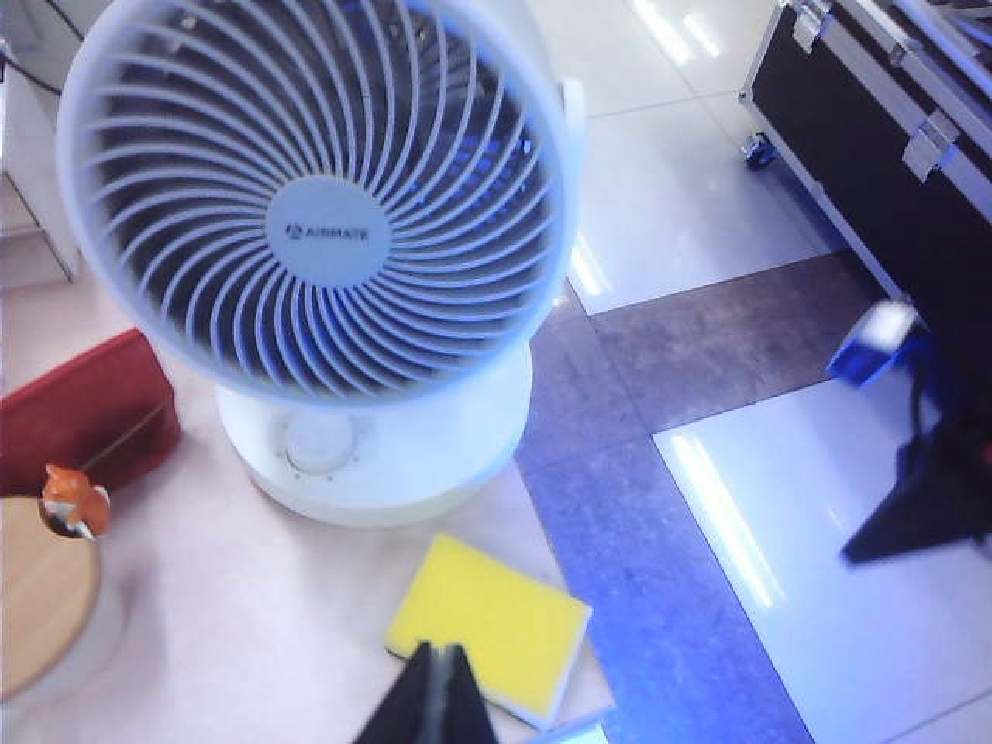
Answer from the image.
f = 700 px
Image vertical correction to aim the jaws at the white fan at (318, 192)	Up
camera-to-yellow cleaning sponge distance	0.395 meters
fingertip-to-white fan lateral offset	0.062 meters left
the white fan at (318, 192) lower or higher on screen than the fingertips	Higher
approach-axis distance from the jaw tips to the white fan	0.190 meters
